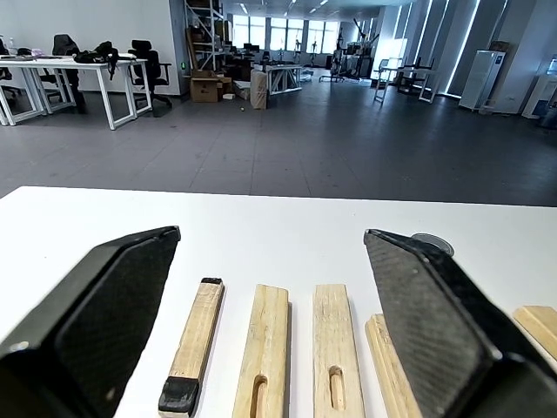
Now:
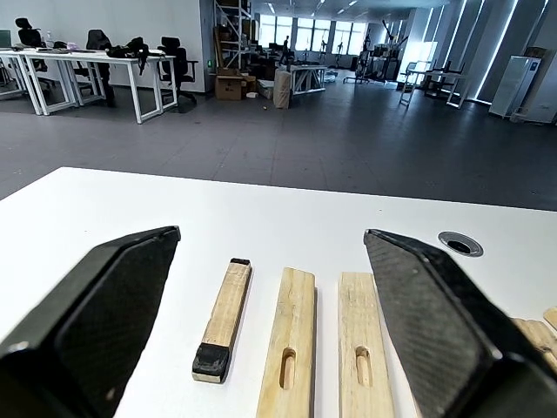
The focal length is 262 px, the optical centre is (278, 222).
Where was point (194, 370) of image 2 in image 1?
[160, 408]
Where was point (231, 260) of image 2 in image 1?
[202, 280]
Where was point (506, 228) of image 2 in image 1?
[475, 226]
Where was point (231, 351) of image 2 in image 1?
[200, 383]
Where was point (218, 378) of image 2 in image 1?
[186, 414]
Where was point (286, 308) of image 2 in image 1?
[259, 330]
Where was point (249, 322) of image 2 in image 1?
[221, 347]
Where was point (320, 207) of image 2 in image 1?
[295, 215]
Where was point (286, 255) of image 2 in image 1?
[261, 270]
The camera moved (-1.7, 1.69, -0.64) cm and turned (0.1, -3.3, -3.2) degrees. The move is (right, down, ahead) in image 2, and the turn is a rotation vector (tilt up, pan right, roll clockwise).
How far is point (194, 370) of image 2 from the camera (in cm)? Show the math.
Match in image 1: (160, 408)
Lens distortion: small
Without the rotation = (160, 408) rotated by (-0.1, 3.3, 3.2) degrees = (168, 398)
Disparity in y = 398 - 370 = 28 px
Pixels from centre = 398 - 222 = 176 px
Depth = (focal length * move down - pixels from centre * move ahead) / disparity = (262 * 1.69 - 176 * (-0.64)) / 28 = (442.78 - (-112.64)) / 28 = 555.42 / 28 = 19.8 cm
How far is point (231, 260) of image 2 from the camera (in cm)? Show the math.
Match in image 1: (202, 280)
Lens distortion: small
Without the rotation = (202, 280) rotated by (-0.1, 3.3, 3.2) degrees = (215, 276)
Disparity in x = 215 - 231 = -16 px
Pixels from centre = 215 - 278 = -63 px
Depth = (focal length * move right - pixels from centre * move ahead) / disparity = (262 * (-1.7) - (-63) * (-0.64)) / (-16) = (-445.4 - 40.32) / (-16) = -485.72 / (-16) = 30.4 cm
